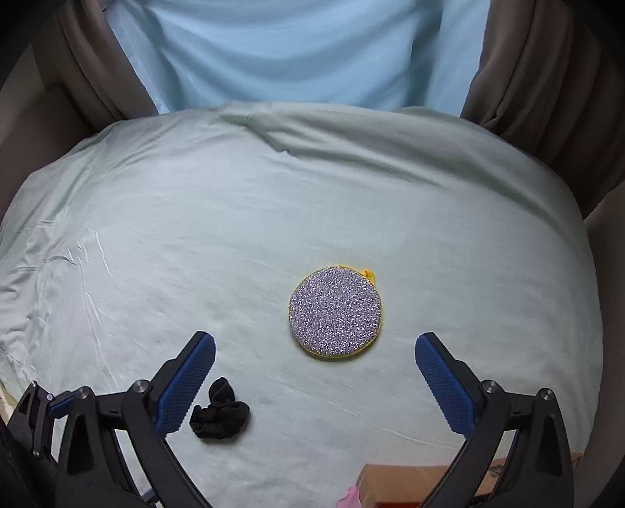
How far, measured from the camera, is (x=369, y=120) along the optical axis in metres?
0.36

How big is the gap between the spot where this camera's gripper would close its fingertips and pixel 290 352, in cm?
14.3

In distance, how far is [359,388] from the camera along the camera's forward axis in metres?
0.23

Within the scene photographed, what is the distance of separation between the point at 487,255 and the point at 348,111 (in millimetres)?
340

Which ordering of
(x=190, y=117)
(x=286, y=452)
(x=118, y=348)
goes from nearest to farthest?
(x=286, y=452) < (x=118, y=348) < (x=190, y=117)

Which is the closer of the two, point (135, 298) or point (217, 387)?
point (217, 387)

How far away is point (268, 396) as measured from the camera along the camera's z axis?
9.30 inches

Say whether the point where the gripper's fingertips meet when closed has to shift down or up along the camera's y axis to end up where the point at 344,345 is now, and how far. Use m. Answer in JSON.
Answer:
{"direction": "down", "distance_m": 0.047}

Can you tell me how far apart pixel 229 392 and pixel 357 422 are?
0.14 meters

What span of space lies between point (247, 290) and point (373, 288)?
15.1cm

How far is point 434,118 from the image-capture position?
380 mm

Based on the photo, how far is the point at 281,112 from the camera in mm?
395

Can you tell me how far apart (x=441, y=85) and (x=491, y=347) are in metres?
0.69

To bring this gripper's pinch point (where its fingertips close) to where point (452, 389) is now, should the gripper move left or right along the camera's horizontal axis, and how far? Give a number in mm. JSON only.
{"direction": "right", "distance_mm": 53}

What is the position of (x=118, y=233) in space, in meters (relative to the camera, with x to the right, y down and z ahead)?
(-0.376, -0.064, 0.350)

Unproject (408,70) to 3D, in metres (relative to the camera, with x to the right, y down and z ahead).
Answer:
(0.273, -0.559, 0.477)

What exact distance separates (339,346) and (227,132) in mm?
469

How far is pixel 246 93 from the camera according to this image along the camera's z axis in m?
0.65

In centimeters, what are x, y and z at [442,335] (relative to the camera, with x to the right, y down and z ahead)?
(15.4, 8.2, 24.6)

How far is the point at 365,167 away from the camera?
0.36 metres

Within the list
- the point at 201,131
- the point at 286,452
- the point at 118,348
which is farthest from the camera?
the point at 201,131

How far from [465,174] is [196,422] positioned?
53.7 centimetres

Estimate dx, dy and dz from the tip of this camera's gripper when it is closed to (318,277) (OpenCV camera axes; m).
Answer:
(0.006, -0.024, 0.148)

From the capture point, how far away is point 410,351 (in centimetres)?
24.4

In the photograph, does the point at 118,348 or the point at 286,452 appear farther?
the point at 118,348

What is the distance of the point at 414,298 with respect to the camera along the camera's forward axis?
26.9 cm

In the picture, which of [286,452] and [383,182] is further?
[383,182]
